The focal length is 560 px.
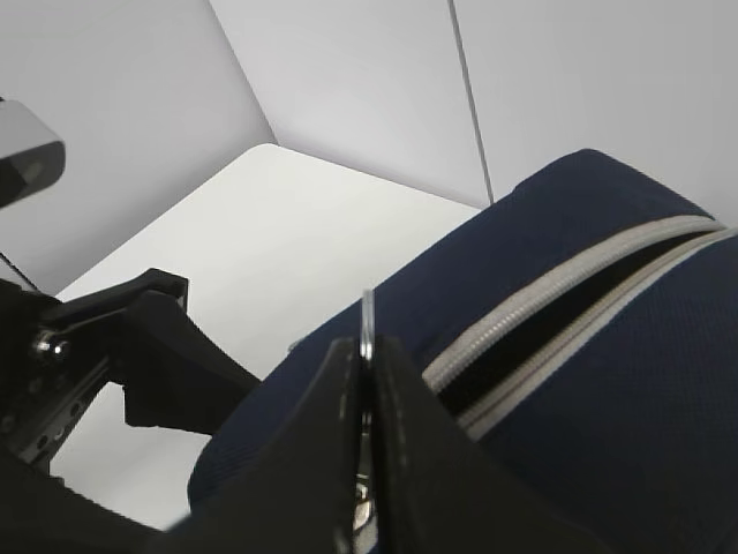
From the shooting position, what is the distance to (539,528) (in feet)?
0.193

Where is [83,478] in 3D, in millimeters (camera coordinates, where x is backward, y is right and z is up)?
(-479, -242, -187)

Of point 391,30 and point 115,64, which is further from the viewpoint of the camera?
point 115,64

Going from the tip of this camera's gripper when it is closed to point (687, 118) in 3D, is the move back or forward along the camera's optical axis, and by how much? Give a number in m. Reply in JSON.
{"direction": "forward", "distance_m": 0.234}

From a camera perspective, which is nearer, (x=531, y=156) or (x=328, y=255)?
(x=531, y=156)

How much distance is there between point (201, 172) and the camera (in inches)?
32.76

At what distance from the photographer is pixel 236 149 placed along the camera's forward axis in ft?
2.794

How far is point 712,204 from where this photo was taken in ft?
1.253

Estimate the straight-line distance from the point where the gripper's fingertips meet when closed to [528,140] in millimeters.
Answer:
388

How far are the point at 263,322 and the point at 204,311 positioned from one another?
82 mm

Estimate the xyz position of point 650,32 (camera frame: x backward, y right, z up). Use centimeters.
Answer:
(-33.8, 16.5, 13.2)

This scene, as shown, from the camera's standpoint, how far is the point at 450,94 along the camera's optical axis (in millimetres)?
502

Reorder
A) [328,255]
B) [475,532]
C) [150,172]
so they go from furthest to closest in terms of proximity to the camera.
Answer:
1. [150,172]
2. [328,255]
3. [475,532]

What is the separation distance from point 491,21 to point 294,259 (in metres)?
0.310

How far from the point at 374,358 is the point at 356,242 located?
1.605 feet

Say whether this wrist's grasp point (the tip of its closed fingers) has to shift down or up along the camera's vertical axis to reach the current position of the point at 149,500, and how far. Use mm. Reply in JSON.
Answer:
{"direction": "down", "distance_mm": 164}

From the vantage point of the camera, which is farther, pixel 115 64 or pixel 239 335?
pixel 115 64

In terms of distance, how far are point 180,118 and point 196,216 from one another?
5.76 inches

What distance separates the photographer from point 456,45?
1.509 ft

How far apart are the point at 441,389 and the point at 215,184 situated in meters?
0.730

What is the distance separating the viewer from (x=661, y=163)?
1.279 ft

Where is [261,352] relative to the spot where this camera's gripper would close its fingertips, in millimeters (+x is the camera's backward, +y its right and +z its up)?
(-399, -100, -64)

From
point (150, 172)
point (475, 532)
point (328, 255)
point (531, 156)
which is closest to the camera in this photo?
point (475, 532)

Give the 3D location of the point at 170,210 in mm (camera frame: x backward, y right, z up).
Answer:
(-789, -280, 62)

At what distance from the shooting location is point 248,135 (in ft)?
2.803

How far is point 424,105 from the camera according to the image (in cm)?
53.9

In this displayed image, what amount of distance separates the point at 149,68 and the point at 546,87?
21.00 inches
